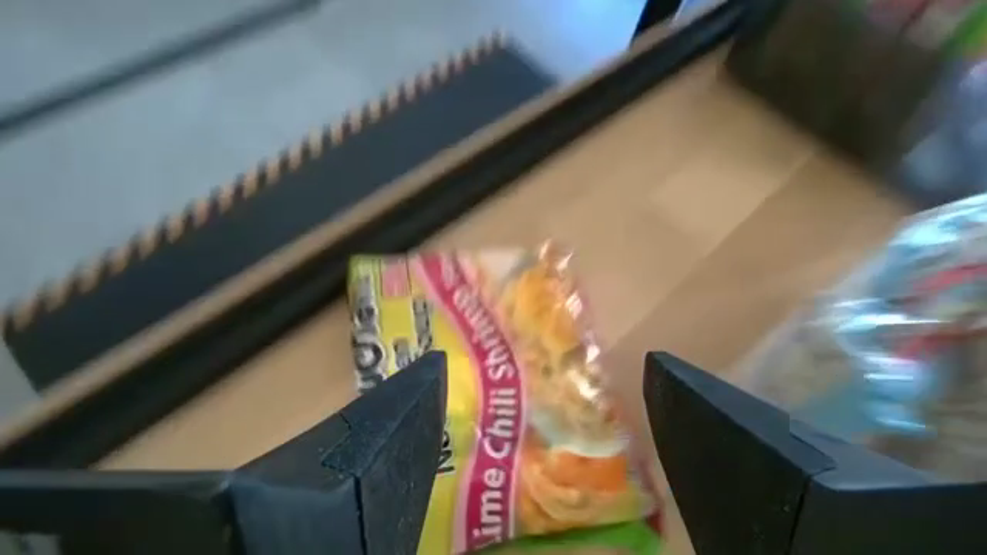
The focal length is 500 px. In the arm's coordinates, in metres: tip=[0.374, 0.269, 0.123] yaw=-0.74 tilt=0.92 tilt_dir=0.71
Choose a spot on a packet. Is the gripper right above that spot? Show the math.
Packet: pixel (540, 475)
Spot straight below the gripper: (490, 457)
Offset right in the image ≈ 0.017 m
Offset up in the image ≈ -0.006 m
Image right, in the arm's axes = (cos(yaw), sin(yaw)) = (cos(-0.74), sin(-0.74)) = (0.738, -0.674)
Image up, in the arm's axes = (-sin(yaw), cos(yaw)) = (0.674, 0.738)
Move = offset right × image right + offset up × image up = 0.017 × (0.738, -0.674) + (-0.006) × (0.674, 0.738) = (0.009, -0.016) m
Target = tip + move = (0.374, 0.269) + (0.009, -0.016) = (0.383, 0.253) m
Distance to move = √(0.009² + (-0.016)²) = 0.018 m
Lined up (within 0.02 m)? 0.018 < 0.02, so yes
